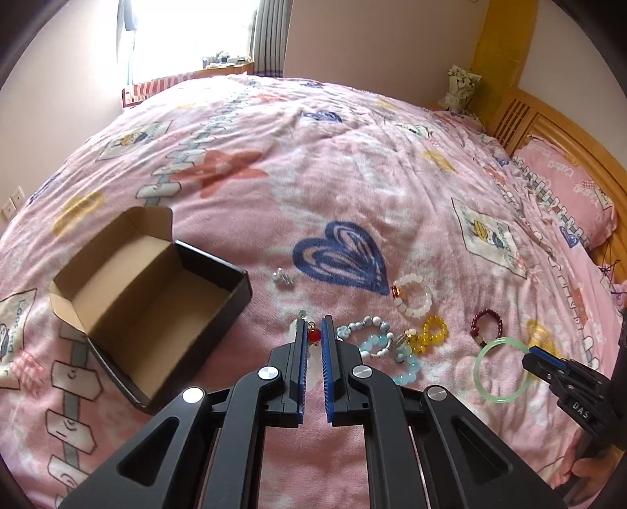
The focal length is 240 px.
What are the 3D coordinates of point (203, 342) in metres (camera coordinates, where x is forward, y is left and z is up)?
(0.174, 0.087, -0.059)

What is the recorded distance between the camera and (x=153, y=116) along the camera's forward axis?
52.1 centimetres

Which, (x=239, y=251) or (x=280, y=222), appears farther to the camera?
(x=280, y=222)

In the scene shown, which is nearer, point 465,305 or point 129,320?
point 129,320

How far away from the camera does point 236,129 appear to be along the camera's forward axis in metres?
0.485

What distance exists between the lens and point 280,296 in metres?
0.257

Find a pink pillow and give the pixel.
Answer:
(564,188)

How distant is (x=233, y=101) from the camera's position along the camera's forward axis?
632 millimetres

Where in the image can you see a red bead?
(314,335)

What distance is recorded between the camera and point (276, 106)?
2.046ft

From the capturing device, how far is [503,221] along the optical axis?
45.5 centimetres

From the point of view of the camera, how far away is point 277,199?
0.341 metres

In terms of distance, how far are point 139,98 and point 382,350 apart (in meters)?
2.411

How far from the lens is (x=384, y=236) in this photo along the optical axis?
0.338 metres

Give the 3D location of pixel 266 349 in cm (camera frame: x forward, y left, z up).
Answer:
(22.1, 4.4, -7.6)

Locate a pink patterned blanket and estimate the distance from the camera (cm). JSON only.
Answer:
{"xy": [353, 165], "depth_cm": 45.4}

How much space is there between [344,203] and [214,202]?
0.195 metres

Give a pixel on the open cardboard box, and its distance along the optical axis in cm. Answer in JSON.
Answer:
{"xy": [157, 305], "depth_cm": 21.4}

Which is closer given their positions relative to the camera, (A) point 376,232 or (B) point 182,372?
(B) point 182,372

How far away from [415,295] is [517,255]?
12.71 inches

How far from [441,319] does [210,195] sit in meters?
0.370
